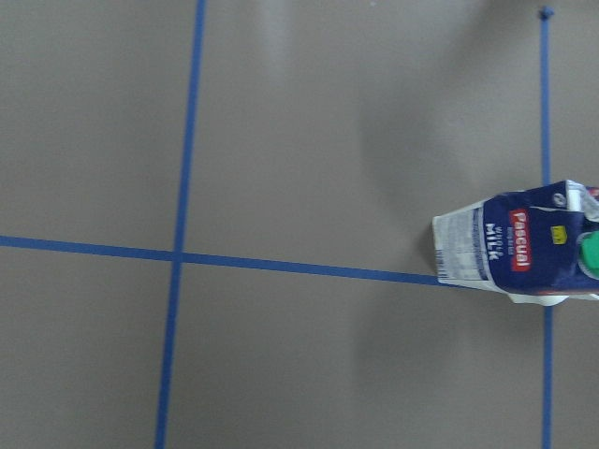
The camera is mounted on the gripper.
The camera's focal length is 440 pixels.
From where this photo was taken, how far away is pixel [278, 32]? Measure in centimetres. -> ~48.0 cm
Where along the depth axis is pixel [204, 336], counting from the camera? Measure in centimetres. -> ~44.0 cm
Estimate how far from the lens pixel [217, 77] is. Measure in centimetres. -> ~46.9 cm
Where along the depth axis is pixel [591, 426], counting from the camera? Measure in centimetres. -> ~45.9 cm
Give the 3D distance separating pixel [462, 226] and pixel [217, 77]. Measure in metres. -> ~0.297 m
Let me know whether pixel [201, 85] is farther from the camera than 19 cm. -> yes
